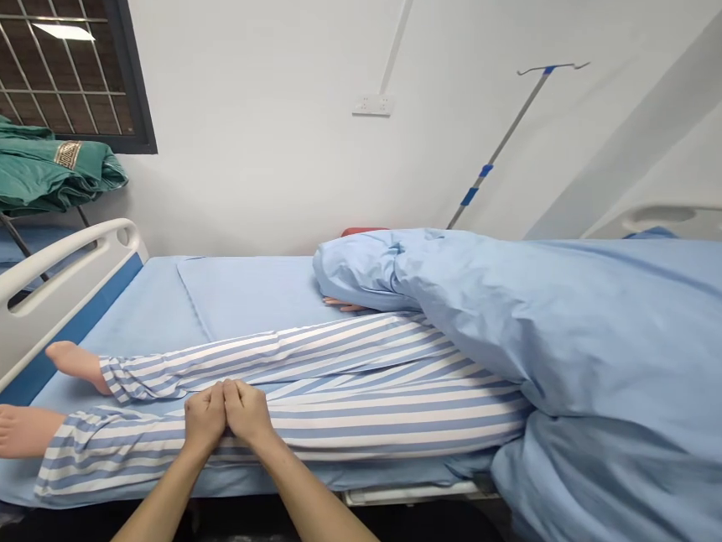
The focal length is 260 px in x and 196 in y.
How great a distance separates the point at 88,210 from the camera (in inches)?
35.46

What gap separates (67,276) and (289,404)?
61.0 centimetres

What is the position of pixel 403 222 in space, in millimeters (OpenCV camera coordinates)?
(209, -357, 1633)

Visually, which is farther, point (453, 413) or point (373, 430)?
point (453, 413)

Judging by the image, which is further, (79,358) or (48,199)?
(48,199)

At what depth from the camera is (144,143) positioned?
3.037 feet

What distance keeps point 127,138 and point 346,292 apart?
1.32m

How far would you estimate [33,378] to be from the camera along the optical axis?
30.9cm

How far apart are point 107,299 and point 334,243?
71.5cm

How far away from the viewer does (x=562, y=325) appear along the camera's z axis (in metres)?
0.47

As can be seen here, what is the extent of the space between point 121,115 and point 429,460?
73.86 inches

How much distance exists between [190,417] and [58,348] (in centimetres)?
28.3

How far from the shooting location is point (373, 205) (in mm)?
1600

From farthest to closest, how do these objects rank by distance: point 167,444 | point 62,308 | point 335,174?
point 335,174
point 62,308
point 167,444

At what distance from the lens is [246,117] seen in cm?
104.7

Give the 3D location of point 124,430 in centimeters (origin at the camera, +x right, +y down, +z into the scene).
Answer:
(-34.6, 32.9, 29.6)

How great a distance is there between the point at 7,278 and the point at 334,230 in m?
1.42

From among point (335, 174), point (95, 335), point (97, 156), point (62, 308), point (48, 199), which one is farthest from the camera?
point (335, 174)

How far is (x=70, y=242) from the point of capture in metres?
0.42

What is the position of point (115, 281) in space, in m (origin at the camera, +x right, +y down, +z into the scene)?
(-0.737, 0.040, 0.606)

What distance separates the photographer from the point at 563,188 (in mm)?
1430

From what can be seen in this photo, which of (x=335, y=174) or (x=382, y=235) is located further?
(x=335, y=174)

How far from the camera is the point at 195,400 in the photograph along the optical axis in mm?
320
